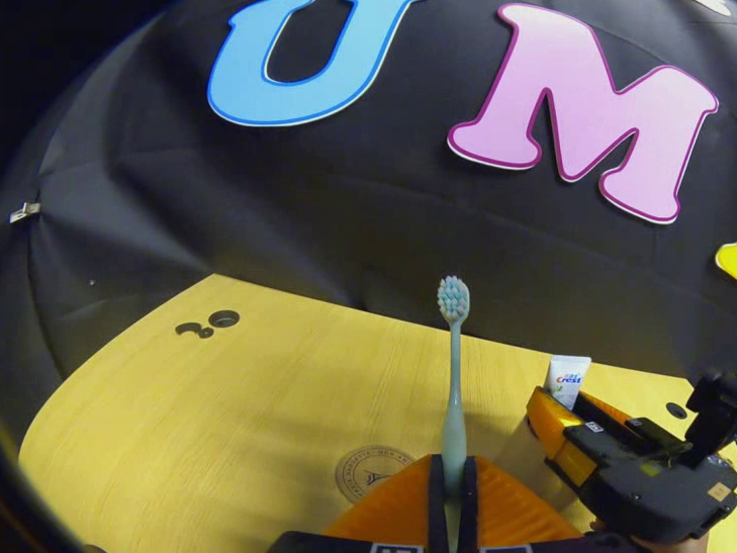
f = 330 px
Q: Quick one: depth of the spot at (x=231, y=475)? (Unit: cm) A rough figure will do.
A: 24
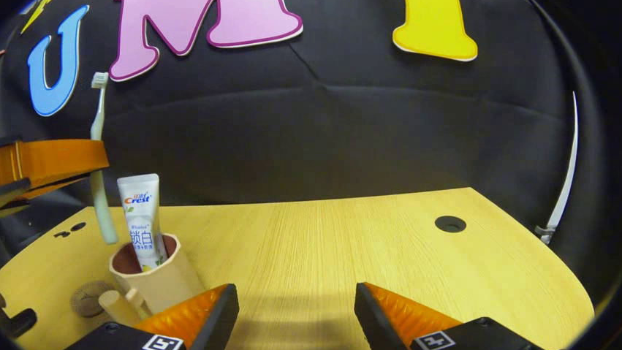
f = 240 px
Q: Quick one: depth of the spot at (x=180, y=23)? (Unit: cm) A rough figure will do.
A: 27
